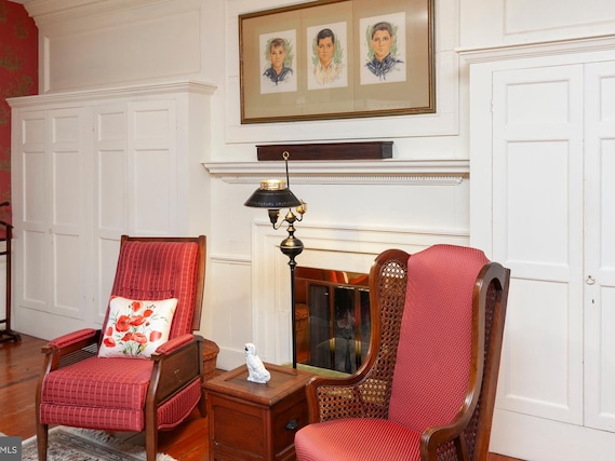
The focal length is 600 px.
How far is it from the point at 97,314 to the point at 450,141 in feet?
9.42

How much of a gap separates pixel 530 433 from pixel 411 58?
201cm

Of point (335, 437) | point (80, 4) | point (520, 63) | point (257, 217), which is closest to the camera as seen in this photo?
point (335, 437)

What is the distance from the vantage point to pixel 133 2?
4.36 metres

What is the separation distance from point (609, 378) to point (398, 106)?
172 centimetres

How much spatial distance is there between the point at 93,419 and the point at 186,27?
2.70m

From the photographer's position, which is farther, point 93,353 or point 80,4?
point 80,4

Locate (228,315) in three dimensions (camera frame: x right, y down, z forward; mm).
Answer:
(-540, 584, 4054)

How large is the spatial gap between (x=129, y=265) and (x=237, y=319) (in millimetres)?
888

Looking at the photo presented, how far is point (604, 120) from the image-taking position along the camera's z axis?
2581 millimetres

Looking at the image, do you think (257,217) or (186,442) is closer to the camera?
(186,442)

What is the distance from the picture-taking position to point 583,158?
103 inches

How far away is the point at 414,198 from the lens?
330 cm

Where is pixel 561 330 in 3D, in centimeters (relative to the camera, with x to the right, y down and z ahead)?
(115, 45, 272)

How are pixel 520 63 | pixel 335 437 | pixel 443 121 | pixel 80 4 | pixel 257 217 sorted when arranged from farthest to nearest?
pixel 80 4
pixel 257 217
pixel 443 121
pixel 520 63
pixel 335 437

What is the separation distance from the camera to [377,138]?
3.41 metres

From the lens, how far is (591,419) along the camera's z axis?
267 cm

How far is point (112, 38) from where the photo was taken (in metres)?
4.55

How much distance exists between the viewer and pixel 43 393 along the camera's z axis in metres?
2.81

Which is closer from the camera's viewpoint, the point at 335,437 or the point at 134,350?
the point at 335,437

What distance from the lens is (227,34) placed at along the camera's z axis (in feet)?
13.0

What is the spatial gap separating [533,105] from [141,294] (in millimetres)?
2293

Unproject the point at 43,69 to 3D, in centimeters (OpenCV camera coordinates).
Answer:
(-227, -139, 508)
